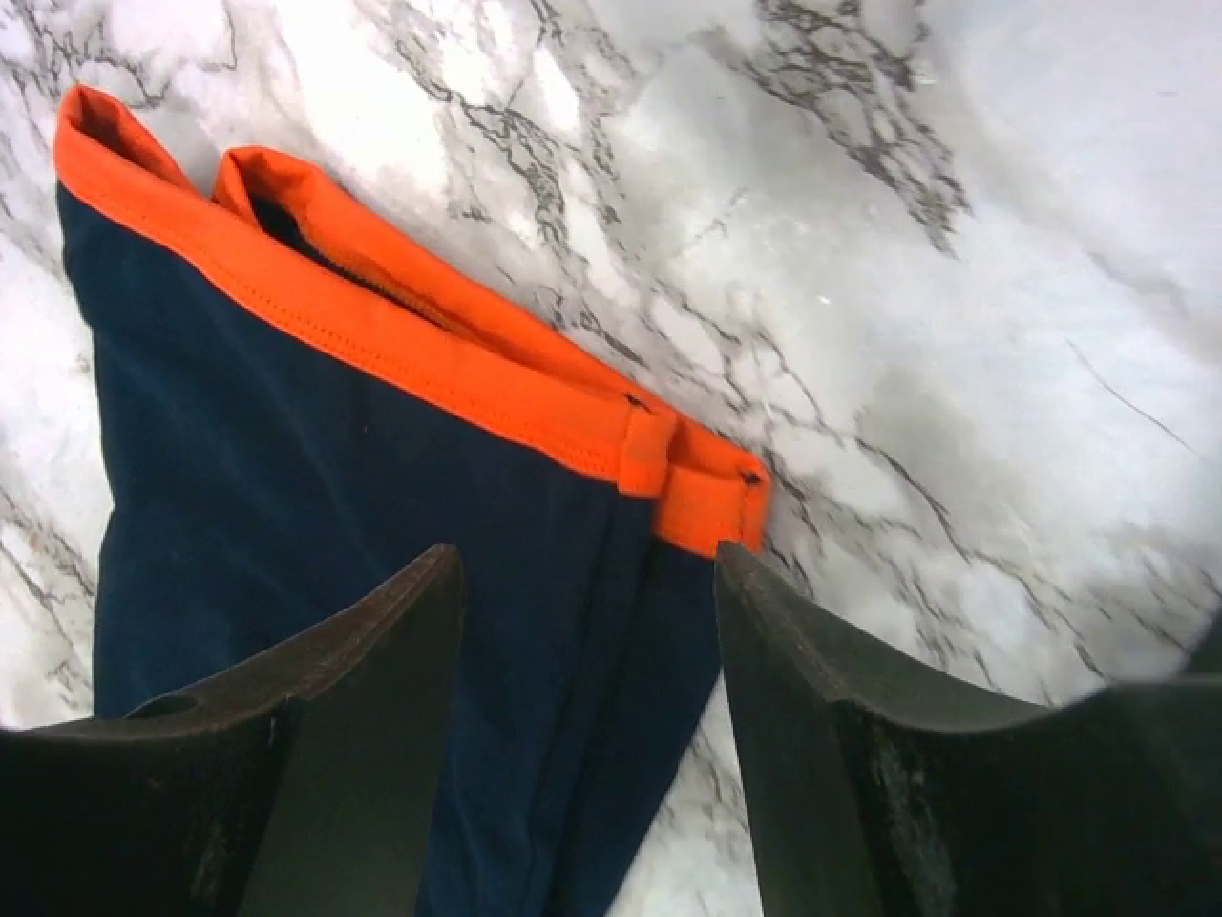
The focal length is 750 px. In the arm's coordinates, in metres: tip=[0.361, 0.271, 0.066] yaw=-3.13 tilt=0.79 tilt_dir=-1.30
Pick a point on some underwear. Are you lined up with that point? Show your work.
Underwear: at (325, 405)
Where the gripper would land if lowered straight down: (628, 525)
Offset right in the image ≈ -0.080 m
Offset up in the image ≈ 0.030 m
Image right, in the arm's axes = (cos(yaw), sin(yaw)) = (cos(-3.13), sin(-3.13)) = (-1.000, -0.012)
Image up, in the arm's axes = (-sin(yaw), cos(yaw)) = (0.012, -1.000)
Move = offset right × image right + offset up × image up = -0.080 × (-1.000, -0.012) + 0.030 × (0.012, -1.000) = (0.080, -0.029) m
New position = tip + move = (0.361, 0.271) + (0.080, -0.029) = (0.441, 0.242) m
Distance to move = √(0.080² + (-0.029)²) = 0.085 m
Lined up (within 0.02 m)? 0.085 ≥ 0.02, so no
